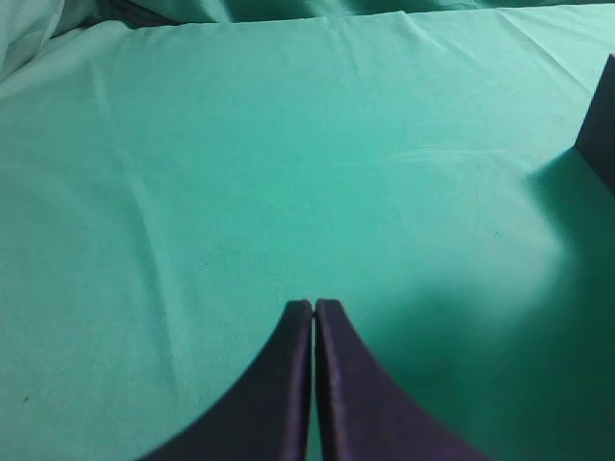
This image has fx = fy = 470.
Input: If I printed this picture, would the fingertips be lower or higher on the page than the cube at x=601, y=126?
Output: lower
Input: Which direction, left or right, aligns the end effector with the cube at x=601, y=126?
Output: right
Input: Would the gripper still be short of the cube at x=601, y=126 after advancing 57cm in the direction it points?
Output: no
